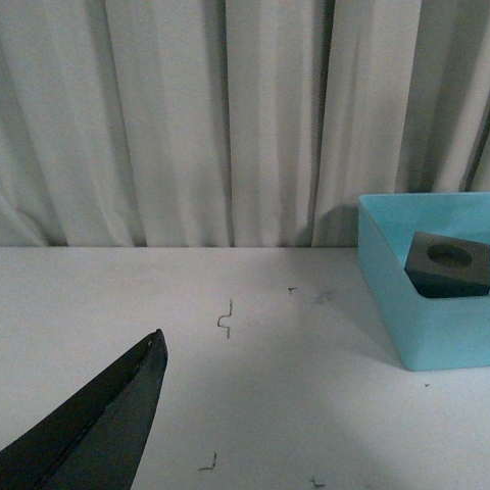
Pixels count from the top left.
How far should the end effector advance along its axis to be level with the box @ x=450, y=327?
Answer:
About 22.1 cm.
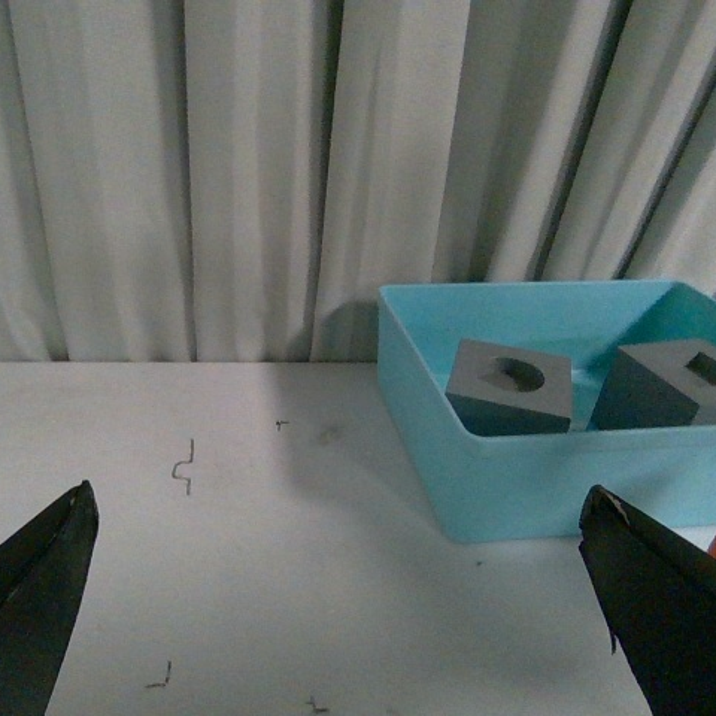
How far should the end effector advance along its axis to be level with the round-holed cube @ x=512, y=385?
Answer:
About 32.7 cm.
